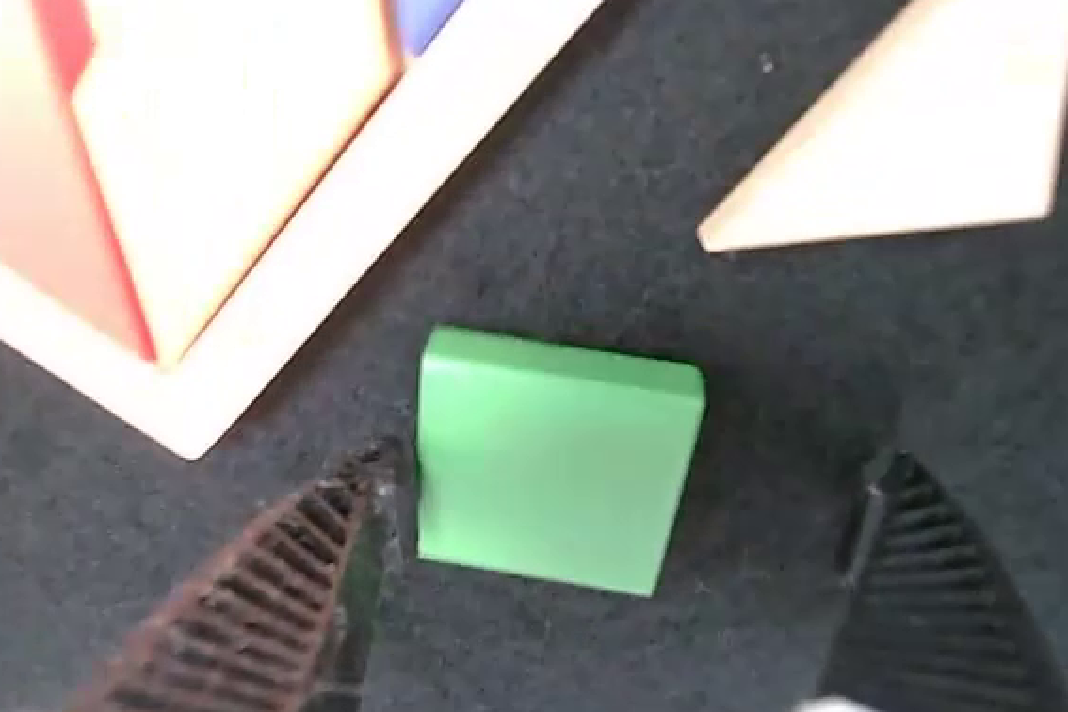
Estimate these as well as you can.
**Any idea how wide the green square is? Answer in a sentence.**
The real width of the green square is roughly 36 mm.

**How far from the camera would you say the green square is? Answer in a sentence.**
Looking through the camera, the green square is about 114 mm away.

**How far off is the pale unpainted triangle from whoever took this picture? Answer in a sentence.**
In this image, the depth of the pale unpainted triangle is roughly 93 mm.

